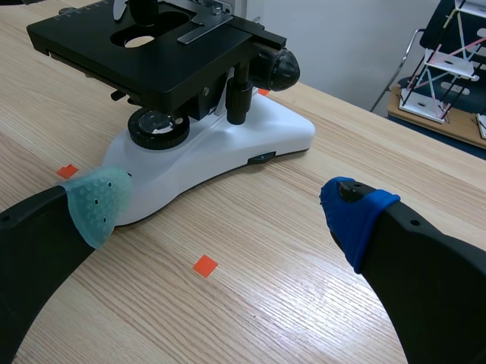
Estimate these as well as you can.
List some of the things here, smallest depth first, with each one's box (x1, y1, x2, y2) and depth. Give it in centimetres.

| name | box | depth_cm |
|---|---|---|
| black and white microscope | [27, 0, 314, 225] | 20.9 |
| orange tape square | [194, 255, 218, 278] | 31.2 |
| orange tape square | [56, 164, 78, 179] | 36.7 |
| white shelf model | [424, 49, 475, 79] | 101.4 |
| white shelf model | [399, 89, 445, 124] | 111.6 |
| black chair | [371, 0, 486, 114] | 114.0 |

